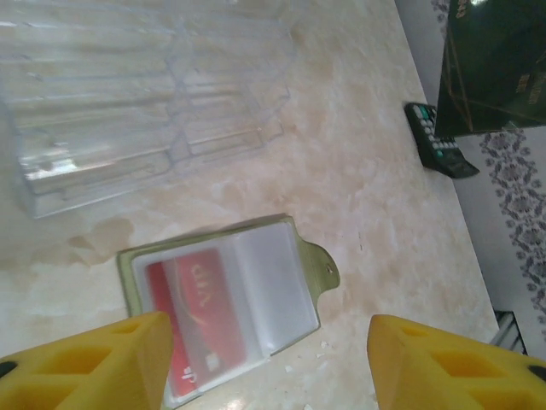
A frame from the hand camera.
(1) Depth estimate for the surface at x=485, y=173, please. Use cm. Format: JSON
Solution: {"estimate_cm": 62.6}
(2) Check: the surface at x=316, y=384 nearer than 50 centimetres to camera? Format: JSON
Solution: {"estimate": true}
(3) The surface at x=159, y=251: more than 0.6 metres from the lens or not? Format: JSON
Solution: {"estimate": false}
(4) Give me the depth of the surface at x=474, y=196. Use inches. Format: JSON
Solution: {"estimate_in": 25.3}
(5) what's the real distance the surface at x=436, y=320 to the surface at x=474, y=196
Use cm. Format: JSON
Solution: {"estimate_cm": 31.7}
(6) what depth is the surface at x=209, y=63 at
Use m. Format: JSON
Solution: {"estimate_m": 0.306}
